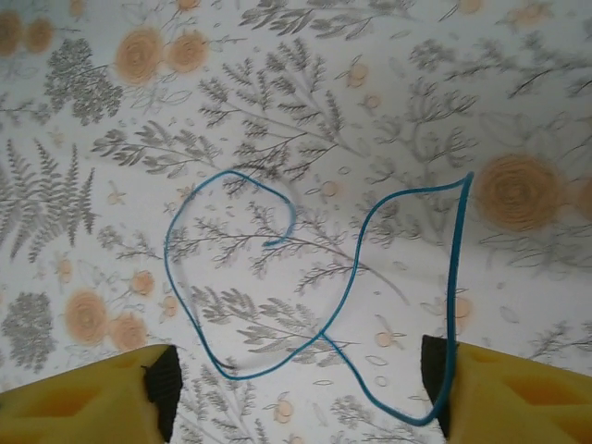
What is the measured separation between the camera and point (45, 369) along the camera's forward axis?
0.274m

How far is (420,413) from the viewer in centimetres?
19.0

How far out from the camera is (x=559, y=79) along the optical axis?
0.176 m

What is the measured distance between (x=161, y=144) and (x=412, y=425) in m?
0.231

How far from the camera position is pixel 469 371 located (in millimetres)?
73

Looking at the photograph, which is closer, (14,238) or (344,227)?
(344,227)

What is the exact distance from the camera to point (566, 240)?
17.3 centimetres

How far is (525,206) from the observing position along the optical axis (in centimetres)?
17.9

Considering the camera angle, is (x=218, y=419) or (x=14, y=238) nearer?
(x=218, y=419)

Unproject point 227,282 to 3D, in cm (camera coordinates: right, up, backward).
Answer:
(-4.5, -3.8, -22.8)

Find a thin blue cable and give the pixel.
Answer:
(355, 268)

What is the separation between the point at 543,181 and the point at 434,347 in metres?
0.134

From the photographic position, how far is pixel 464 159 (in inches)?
7.42

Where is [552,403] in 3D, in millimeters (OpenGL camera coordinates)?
(46, -33, -65)

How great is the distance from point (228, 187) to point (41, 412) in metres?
0.177

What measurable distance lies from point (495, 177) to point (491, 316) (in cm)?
7.1

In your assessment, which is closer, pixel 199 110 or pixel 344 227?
pixel 344 227

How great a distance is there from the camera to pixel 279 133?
221 mm
